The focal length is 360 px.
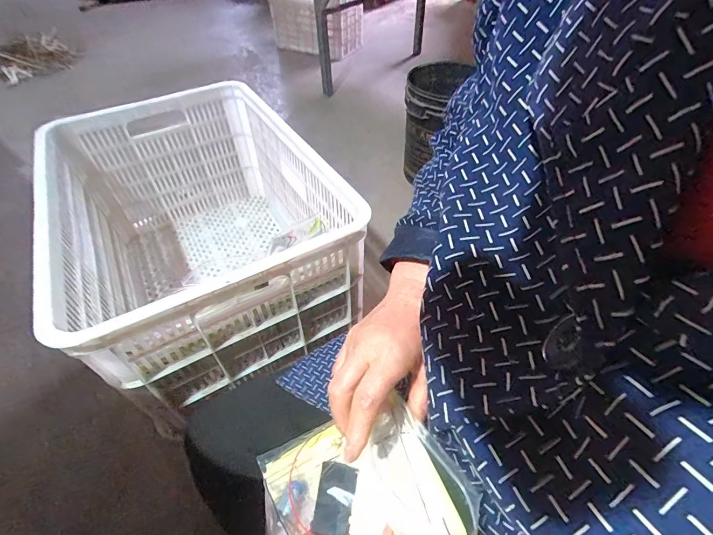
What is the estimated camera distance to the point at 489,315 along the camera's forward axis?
0.574ft

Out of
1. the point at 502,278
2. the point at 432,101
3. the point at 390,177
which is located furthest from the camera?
the point at 390,177

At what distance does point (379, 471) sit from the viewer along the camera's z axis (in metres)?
0.322

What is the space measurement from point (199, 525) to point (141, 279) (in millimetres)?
563

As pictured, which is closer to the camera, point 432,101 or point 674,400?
point 674,400

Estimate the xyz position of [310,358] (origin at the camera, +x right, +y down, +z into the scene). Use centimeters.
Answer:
(-6.1, 12.0, 47.9)

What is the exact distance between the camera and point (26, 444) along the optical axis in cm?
91.6

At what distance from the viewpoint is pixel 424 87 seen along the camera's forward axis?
4.670 ft

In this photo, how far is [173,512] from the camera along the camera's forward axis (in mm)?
815

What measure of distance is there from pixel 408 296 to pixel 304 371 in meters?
0.211

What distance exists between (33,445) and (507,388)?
4.057 feet

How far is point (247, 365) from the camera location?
596 millimetres

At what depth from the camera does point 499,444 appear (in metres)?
0.152

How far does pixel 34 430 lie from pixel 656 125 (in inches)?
52.21

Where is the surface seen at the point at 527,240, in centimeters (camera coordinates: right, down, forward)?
(8.6, -1.3, 18.3)

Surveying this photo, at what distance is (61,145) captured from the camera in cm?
72.4

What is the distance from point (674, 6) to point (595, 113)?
0.036m

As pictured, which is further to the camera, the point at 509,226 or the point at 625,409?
the point at 509,226

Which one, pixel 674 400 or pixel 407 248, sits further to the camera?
pixel 407 248

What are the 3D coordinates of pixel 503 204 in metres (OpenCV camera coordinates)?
(0.083, -0.036, 0.204)

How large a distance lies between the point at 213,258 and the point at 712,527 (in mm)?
908

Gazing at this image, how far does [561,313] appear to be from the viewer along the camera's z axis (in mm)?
157

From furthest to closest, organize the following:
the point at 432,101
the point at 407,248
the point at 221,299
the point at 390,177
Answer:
the point at 390,177 > the point at 432,101 > the point at 221,299 > the point at 407,248
